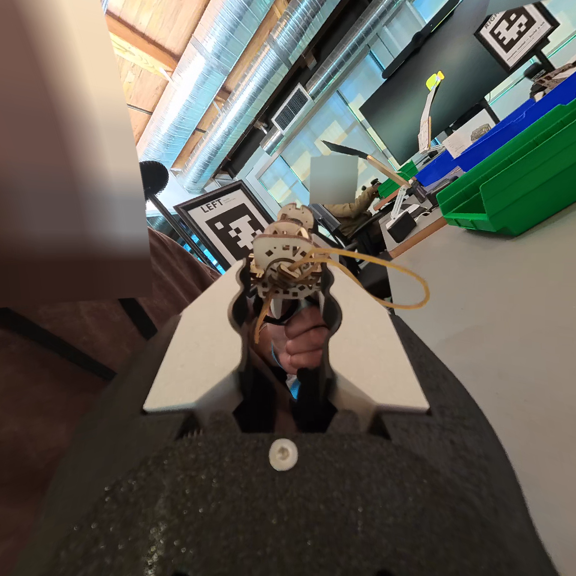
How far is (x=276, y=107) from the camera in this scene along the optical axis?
4405 mm

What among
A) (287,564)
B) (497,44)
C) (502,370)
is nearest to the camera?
(287,564)

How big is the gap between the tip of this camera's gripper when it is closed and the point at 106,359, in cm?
21.2

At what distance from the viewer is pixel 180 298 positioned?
341 mm

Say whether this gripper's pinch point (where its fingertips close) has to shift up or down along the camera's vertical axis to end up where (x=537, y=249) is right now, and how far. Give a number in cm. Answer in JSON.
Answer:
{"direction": "up", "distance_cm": 3.7}

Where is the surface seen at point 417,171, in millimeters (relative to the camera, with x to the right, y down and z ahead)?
(917, -828, 1713)

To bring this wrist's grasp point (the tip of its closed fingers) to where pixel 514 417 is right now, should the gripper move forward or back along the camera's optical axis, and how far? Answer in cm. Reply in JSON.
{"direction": "forward", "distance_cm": 2.9}

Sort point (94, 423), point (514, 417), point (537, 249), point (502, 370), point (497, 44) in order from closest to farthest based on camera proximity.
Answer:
point (94, 423) → point (514, 417) → point (502, 370) → point (537, 249) → point (497, 44)

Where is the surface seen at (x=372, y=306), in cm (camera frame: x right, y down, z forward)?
(3.4, 0.7, 9.7)

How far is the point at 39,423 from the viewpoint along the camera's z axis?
184mm

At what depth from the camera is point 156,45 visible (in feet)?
8.353

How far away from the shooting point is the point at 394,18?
3.695 meters

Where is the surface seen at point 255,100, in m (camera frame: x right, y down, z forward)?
(-0.426, -2.428, 3.137)

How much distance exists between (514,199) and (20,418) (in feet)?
2.008

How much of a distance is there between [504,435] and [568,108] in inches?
25.47

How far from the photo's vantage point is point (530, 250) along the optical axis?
33.2cm

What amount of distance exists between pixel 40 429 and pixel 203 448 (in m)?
0.227

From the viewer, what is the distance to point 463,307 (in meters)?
0.327

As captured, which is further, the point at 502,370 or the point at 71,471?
the point at 502,370

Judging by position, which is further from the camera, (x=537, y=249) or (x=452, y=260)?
(x=452, y=260)

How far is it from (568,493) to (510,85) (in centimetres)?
560.1

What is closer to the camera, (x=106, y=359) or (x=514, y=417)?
(x=514, y=417)

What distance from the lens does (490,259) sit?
381mm

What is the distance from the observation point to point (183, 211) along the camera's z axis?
2.095ft

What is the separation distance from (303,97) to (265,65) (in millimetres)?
1306

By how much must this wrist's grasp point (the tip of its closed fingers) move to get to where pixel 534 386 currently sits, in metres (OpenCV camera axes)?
(0.194, 0.092, 0.037)

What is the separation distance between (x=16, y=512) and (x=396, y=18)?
19.076 ft
